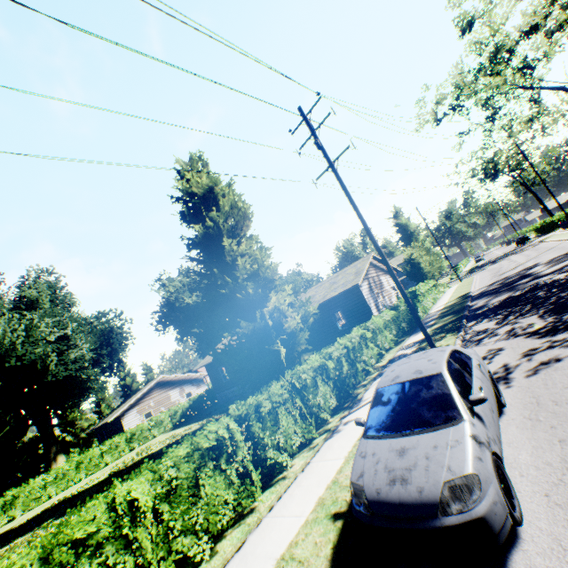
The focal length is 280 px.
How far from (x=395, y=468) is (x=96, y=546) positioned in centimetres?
479

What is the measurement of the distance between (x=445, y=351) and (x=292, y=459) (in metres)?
5.41

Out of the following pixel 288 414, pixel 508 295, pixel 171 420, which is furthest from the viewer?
pixel 171 420

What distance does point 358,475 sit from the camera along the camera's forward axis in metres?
4.10

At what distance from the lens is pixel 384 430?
15.1 ft

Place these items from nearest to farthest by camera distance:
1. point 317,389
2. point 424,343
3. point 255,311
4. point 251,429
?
point 251,429, point 317,389, point 424,343, point 255,311

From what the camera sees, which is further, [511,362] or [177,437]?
[177,437]

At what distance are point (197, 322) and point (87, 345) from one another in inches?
573

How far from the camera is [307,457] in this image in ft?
24.8

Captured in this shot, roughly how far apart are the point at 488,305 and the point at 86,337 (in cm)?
3844

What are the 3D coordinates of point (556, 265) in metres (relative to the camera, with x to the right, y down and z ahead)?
(17.41, -1.16, 18.17)

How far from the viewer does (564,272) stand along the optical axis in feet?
50.2

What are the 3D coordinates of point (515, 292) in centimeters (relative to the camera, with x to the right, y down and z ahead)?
(1318, 48, 1619)

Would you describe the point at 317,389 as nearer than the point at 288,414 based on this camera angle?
No

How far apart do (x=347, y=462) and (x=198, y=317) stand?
131ft

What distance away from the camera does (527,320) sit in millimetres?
10398

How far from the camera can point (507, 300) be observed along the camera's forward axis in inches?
598

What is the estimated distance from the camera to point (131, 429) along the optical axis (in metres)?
27.5

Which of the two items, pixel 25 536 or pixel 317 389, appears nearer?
pixel 317 389

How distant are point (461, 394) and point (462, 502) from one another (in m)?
1.65

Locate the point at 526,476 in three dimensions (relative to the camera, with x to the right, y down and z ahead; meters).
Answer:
(3.41, 2.70, 3.98)

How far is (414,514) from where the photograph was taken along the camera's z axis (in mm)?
3260

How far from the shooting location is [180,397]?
1389 inches
